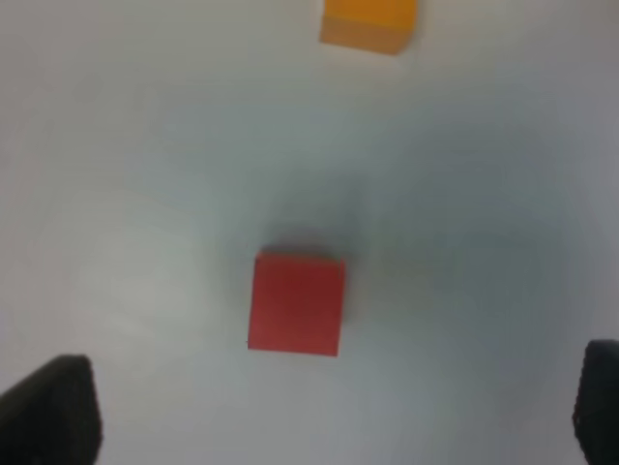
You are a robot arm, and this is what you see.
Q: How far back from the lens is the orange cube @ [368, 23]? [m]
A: 0.252 metres
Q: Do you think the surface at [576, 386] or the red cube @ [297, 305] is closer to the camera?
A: The red cube @ [297, 305]
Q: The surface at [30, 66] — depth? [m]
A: 0.282 metres
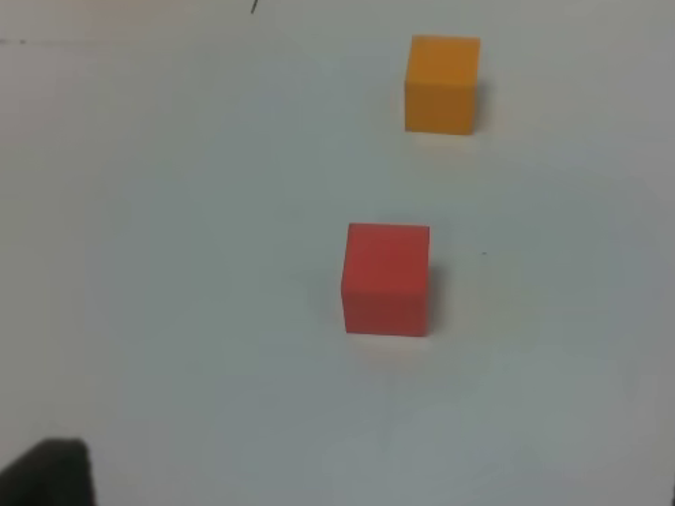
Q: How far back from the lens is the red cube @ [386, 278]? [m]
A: 0.387 metres
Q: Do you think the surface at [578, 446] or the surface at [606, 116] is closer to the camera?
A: The surface at [578, 446]
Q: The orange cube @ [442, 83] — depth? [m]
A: 0.468 metres
